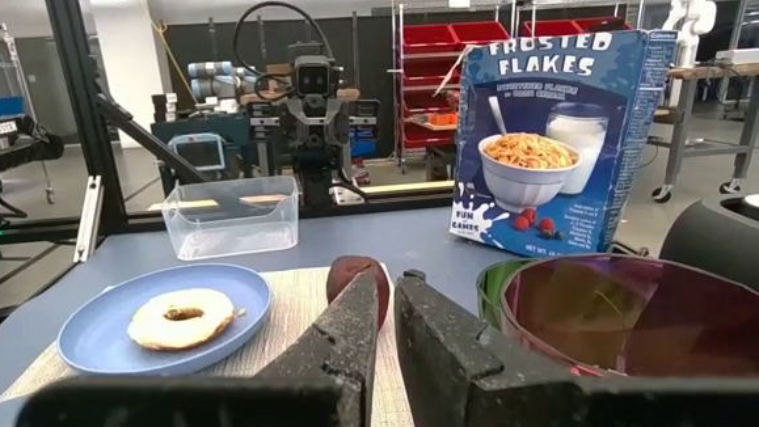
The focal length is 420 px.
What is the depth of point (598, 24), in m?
4.13
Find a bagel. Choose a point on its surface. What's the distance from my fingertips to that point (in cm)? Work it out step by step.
Where the fingertips would meet: at (381, 286), depth ≈ 10.9 cm
Bagel: at (184, 317), depth ≈ 42.5 cm
Forward = object depth - fingertip depth = 42.5 - 10.9 = 31.6 cm
Right of the fingertips ≈ -16.9 cm
Down from the fingertips ≈ 8.5 cm
Straight-line distance = √(forward² + right² + down²) = √(31.6² + (-16.9)² + 8.5²) = 36.8 cm
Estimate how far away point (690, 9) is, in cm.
279.4
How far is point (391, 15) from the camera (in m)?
4.38
